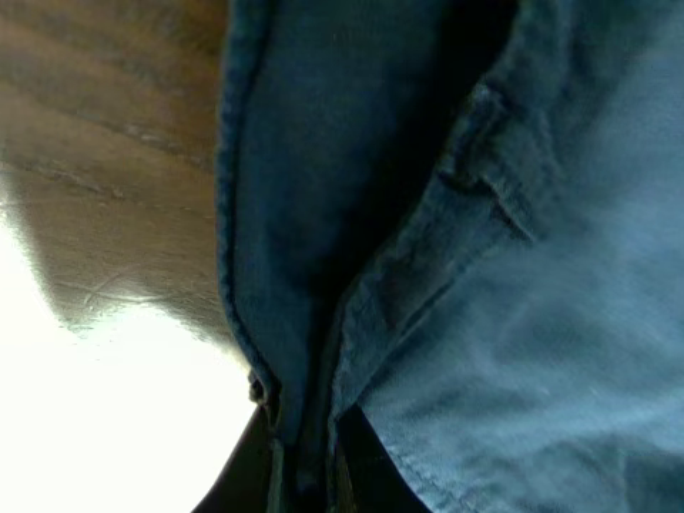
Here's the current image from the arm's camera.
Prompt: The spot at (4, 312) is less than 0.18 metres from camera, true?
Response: yes

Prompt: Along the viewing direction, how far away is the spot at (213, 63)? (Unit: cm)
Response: roughly 6.5 centimetres

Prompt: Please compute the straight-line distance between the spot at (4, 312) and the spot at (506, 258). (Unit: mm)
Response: roughly 91 millimetres

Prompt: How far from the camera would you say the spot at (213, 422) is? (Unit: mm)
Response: roughly 100 millimetres

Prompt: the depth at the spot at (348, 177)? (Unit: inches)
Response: roughly 3.0 inches

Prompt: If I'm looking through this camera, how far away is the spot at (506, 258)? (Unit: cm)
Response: roughly 9.1 centimetres

